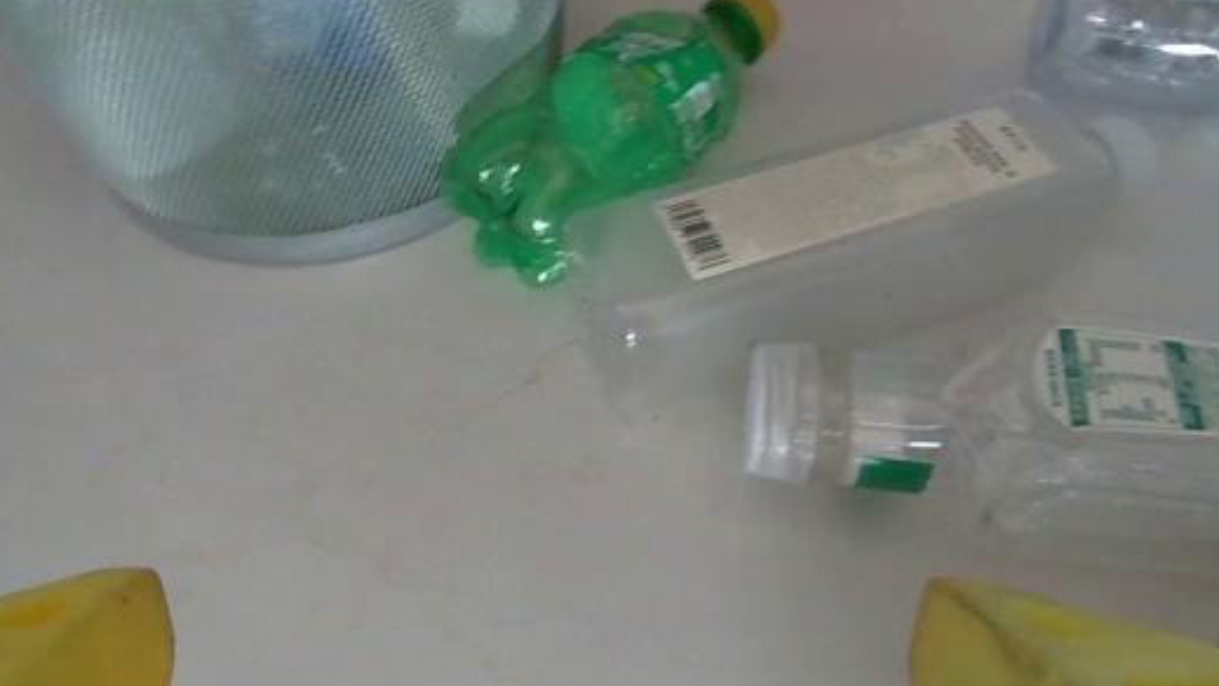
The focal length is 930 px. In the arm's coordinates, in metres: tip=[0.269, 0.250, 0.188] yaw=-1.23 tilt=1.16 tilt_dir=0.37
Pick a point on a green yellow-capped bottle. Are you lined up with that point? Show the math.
Green yellow-capped bottle: pixel (607, 128)
Going straight down, the gripper lands: below the picture
Offset right in the picture ≈ 0.016 m
Offset up in the picture ≈ 0.213 m
Picture right, in the arm's axes = (cos(yaw), sin(yaw)) = (cos(-1.23), sin(-1.23)) = (0.334, -0.942)
Picture up, in the arm's axes = (-sin(yaw), cos(yaw)) = (0.942, 0.334)
Move = offset right × picture right + offset up × picture up = 0.016 × (0.334, -0.942) + 0.213 × (0.942, 0.334) = (0.206, 0.056) m
New position = tip + move = (0.269, 0.250) + (0.206, 0.056) = (0.475, 0.306) m
Length of the move = √(0.206² + 0.056²) = 0.213 m
Lined up (within 0.02 m)? 0.213 ≥ 0.02, so no
